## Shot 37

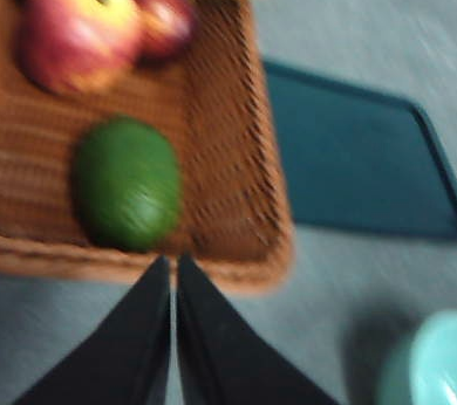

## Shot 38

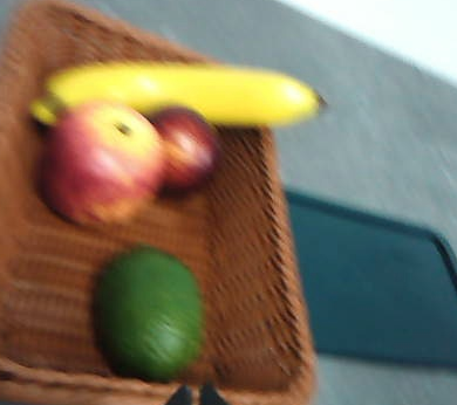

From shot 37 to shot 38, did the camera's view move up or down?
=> up
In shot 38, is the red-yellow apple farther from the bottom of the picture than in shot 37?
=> no
